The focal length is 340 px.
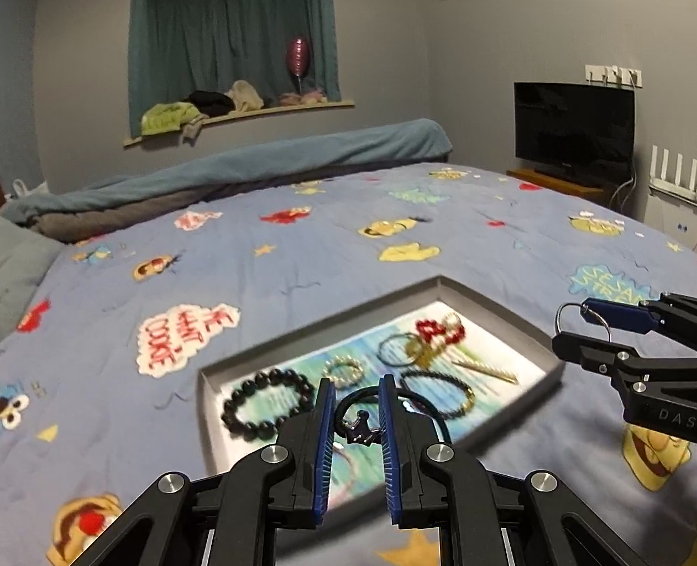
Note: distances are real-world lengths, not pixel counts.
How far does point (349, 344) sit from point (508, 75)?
83.29 inches

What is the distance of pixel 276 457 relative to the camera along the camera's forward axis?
0.239 feet

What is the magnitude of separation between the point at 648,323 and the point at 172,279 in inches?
26.14

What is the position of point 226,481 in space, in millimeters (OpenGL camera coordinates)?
(-28, -45, -64)

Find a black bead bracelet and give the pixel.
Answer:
(268, 405)

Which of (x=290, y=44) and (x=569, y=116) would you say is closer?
(x=569, y=116)

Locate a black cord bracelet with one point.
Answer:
(354, 408)

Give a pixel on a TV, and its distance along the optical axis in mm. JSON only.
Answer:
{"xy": [575, 129], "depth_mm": 1238}

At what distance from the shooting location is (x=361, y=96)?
226.7 cm

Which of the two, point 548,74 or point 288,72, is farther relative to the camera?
point 288,72

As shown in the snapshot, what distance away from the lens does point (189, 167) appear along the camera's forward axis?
1074 mm

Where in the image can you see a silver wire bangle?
(561, 319)

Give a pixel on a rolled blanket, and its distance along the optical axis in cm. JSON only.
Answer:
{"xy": [249, 167], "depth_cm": 113.8}

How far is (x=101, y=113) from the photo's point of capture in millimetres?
1589

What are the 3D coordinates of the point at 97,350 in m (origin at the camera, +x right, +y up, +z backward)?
(-0.357, -0.089, -0.380)

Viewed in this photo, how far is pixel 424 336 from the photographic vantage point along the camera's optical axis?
1.150 ft

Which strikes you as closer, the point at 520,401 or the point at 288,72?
the point at 520,401

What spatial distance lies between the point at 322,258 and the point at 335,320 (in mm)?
232

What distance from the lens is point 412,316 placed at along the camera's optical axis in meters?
0.388

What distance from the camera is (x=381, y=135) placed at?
4.181 ft

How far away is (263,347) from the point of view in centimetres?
33.1

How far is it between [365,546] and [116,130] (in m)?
2.468

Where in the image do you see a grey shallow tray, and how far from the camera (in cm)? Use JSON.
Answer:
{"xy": [436, 286], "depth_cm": 40.3}
